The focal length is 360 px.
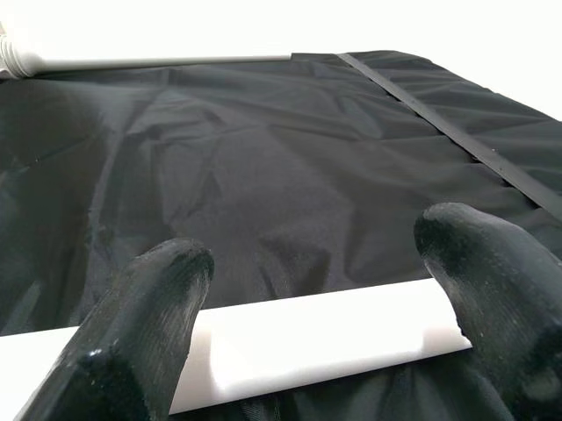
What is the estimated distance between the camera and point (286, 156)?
30.1 cm

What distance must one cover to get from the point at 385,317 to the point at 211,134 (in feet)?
0.81

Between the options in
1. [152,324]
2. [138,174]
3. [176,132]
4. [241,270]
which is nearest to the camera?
[152,324]

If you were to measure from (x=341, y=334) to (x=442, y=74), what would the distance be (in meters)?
0.49

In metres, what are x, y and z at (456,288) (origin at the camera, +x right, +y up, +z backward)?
(0.041, -0.019, -0.083)

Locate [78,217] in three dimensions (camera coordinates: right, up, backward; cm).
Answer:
(-11.9, -0.7, -20.9)

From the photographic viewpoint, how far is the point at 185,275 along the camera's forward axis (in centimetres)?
8.1

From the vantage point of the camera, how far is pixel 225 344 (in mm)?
125

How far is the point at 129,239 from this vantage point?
193mm

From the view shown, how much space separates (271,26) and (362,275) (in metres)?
0.44

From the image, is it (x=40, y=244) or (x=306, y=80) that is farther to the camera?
(x=306, y=80)

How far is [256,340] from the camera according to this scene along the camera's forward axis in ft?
0.42

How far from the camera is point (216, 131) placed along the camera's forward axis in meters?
0.34

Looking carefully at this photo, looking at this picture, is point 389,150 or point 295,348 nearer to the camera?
point 295,348

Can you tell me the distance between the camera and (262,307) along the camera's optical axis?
0.14m

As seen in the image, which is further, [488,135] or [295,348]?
[488,135]

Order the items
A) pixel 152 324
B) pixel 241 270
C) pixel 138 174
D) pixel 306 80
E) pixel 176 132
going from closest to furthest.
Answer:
pixel 152 324 → pixel 241 270 → pixel 138 174 → pixel 176 132 → pixel 306 80

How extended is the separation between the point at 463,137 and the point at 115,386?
0.36m

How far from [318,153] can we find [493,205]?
142 millimetres

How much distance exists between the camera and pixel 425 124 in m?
0.37

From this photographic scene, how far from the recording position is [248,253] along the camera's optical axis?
0.19m

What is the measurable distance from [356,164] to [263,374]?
21.3 centimetres

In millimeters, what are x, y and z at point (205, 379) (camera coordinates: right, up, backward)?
(-25, -57, -117)
